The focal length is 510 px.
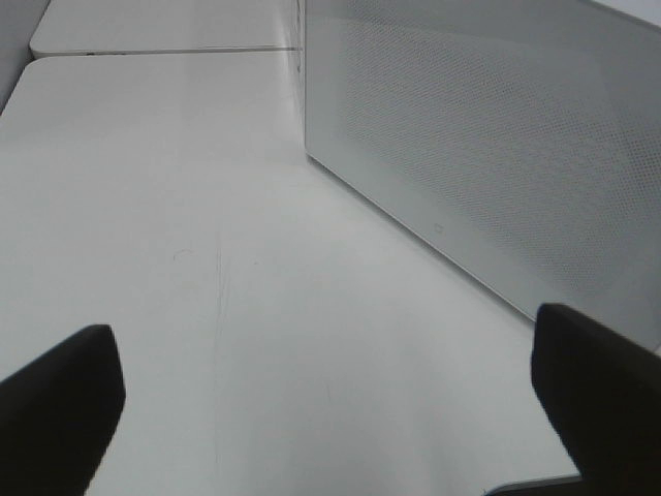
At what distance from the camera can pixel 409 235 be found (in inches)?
19.32

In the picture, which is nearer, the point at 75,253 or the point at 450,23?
the point at 450,23

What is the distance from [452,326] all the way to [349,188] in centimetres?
18.1

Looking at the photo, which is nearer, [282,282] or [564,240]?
[564,240]

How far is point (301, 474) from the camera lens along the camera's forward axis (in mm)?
345

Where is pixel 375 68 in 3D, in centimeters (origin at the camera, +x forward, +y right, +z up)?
(40.5, 3.7, 12.4)

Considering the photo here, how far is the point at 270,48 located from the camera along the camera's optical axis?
711 millimetres

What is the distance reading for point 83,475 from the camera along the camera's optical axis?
103 millimetres

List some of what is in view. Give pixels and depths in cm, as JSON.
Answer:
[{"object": "door", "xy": [496, 155], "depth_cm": 35.9}]

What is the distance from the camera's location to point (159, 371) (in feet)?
1.283

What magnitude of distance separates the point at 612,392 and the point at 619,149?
24.1 cm

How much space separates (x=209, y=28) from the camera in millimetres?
739

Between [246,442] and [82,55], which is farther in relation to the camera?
[82,55]

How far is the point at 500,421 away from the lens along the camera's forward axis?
374 mm

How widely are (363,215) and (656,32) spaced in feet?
0.975

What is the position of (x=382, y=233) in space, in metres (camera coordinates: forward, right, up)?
(0.491, 0.052, -0.007)

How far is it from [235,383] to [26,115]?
428 millimetres

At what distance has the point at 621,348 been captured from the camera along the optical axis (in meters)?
0.095
